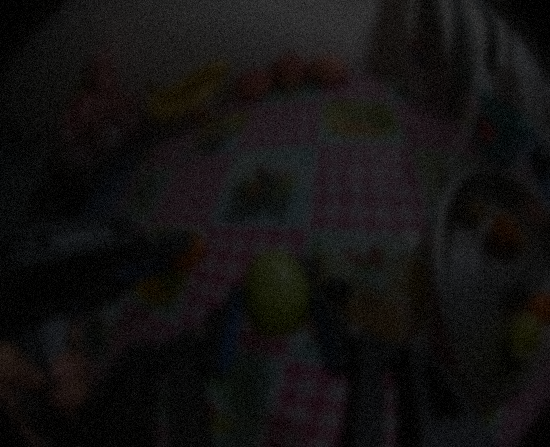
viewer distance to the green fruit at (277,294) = 102 millimetres
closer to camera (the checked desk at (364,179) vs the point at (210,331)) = The point at (210,331)
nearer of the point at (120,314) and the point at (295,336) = The point at (295,336)
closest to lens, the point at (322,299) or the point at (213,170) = The point at (322,299)
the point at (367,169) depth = 210 millimetres
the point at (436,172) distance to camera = 181 millimetres
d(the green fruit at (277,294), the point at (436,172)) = 226 millimetres
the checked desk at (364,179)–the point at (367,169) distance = 16 millimetres
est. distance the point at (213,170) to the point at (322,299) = 253 millimetres
